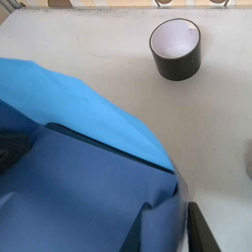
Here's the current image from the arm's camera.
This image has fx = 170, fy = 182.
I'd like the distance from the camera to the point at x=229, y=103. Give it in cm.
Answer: 22.6
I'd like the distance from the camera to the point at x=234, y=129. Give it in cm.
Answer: 21.0
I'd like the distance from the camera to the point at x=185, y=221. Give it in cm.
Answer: 8.4
